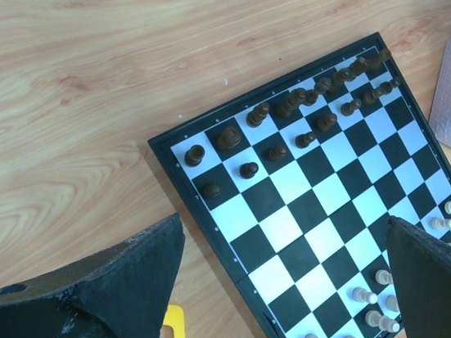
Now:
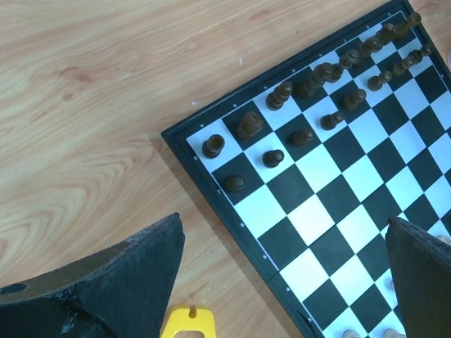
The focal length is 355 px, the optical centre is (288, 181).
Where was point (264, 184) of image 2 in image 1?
[239, 193]
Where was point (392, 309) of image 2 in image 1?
[352, 317]
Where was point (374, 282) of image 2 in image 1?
[336, 291]
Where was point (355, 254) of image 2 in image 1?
[320, 263]
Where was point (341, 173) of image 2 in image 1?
[311, 188]
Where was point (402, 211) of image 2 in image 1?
[366, 227]
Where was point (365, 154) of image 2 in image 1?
[335, 172]
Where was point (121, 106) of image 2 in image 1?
[113, 114]
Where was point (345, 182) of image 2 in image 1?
[315, 196]
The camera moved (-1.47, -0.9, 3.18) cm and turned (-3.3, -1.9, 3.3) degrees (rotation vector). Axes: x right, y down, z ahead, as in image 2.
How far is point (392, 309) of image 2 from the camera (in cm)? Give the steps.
In image 1: (352, 317)
Lens distortion: small
Without the rotation = (352, 317) rotated by (3.3, 1.9, -3.3) degrees = (370, 291)
Disparity in x = 370 − 392 = -22 px
Pixels from centre = 370 − 288 = 82 px
Depth = (focal length × move right − pixels from centre × move ahead) ÷ disparity = (355 × (-1.47) − 82 × 3.18) ÷ (-22) = (-521.85 − 260.76) ÷ (-22) = -782.61 ÷ (-22) = 35.6 cm
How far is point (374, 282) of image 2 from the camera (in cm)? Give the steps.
In image 1: (336, 291)
Lens distortion: small
Without the rotation = (336, 291) rotated by (3.3, 1.9, -3.3) degrees = (353, 266)
Disparity in x = 353 − 374 = -21 px
Pixels from centre = 353 − 288 = 65 px
Depth = (focal length × move right − pixels from centre × move ahead) ÷ disparity = (355 × (-1.47) − 65 × 3.18) ÷ (-21) = (-521.85 − 206.7) ÷ (-21) = -728.55 ÷ (-21) = 34.7 cm
